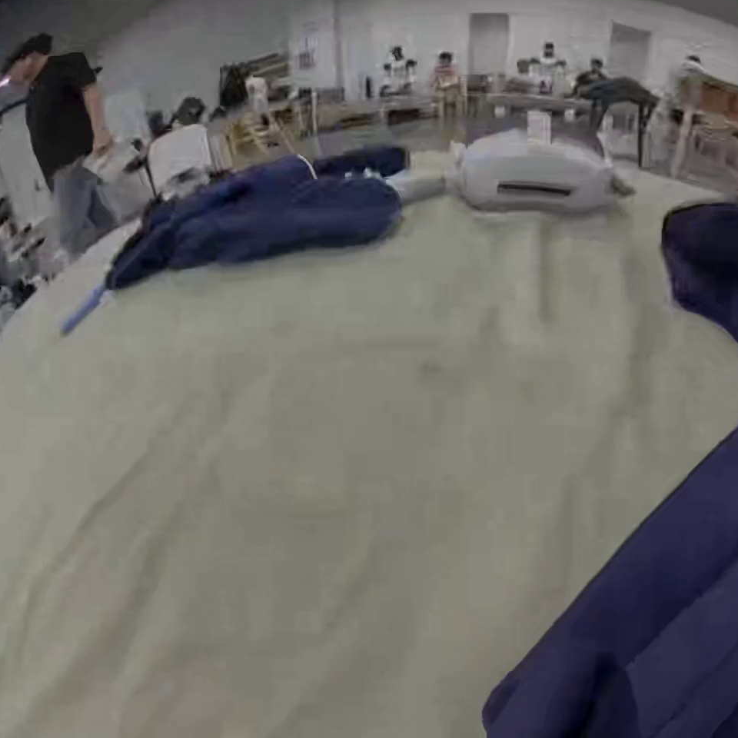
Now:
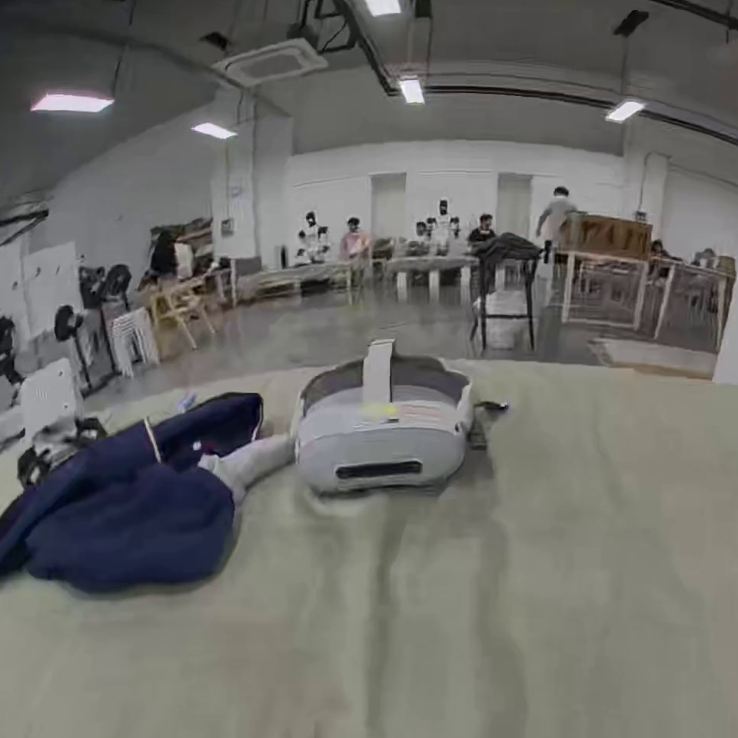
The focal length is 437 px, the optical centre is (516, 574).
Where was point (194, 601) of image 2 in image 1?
[364, 252]
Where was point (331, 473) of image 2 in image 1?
[492, 187]
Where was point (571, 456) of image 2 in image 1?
hidden
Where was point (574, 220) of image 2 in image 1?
[694, 79]
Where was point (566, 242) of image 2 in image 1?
[684, 99]
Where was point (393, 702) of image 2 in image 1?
[555, 303]
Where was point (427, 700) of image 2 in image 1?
[582, 307]
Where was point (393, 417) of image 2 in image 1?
[553, 150]
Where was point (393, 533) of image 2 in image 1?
[545, 231]
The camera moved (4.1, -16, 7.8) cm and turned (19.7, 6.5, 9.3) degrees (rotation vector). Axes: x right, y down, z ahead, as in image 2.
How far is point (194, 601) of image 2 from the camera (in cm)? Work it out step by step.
Match in image 1: (364, 252)
Lens distortion: too large to triangulate
Depth ≈ 27.5 cm
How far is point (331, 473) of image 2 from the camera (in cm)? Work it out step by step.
Match in image 1: (492, 187)
Lens distortion: too large to triangulate
Depth ≈ 35.9 cm
